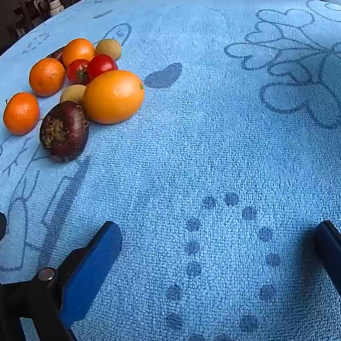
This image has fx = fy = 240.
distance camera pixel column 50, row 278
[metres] ~0.071 metres
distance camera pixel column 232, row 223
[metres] ~0.110 metres
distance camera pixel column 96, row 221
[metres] ~0.125 metres
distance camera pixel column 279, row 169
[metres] ~0.120 metres
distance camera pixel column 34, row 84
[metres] ~0.200 metres
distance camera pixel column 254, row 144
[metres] ~0.132 metres
